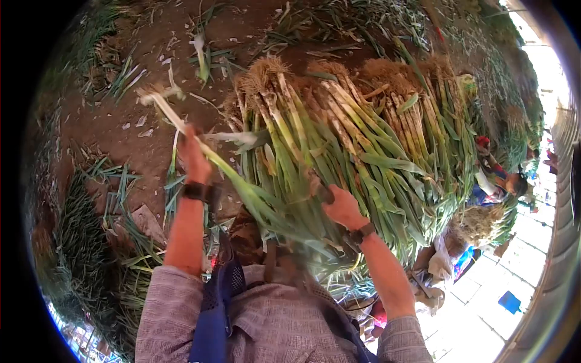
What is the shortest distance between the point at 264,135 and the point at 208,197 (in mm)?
361

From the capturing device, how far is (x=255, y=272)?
47.1 cm

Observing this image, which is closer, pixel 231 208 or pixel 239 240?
pixel 239 240

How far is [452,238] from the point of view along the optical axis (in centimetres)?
171.3

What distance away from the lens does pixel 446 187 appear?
0.713 meters

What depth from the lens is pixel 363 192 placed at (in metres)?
0.595

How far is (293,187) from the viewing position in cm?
63.2

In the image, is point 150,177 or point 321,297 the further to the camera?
point 150,177

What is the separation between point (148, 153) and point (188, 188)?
3.630ft

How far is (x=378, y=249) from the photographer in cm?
37.7

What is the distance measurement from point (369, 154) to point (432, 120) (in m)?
0.474

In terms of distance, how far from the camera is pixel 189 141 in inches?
13.88

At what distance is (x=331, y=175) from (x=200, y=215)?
412 mm

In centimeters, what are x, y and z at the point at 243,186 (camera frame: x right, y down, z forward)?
(-16.7, 0.5, 50.2)

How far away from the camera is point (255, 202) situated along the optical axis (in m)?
0.526

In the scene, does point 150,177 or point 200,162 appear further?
point 150,177

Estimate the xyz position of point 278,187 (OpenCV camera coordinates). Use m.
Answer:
(-0.088, 0.009, 0.649)

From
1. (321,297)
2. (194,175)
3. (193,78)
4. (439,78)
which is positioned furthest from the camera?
(193,78)

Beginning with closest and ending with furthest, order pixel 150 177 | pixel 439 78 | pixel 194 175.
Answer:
pixel 194 175 < pixel 439 78 < pixel 150 177

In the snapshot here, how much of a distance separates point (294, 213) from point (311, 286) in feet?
1.113

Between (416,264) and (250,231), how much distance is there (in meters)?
1.969

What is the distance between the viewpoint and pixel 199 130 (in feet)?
3.455

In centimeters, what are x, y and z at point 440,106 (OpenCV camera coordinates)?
(79.1, -45.4, 78.8)
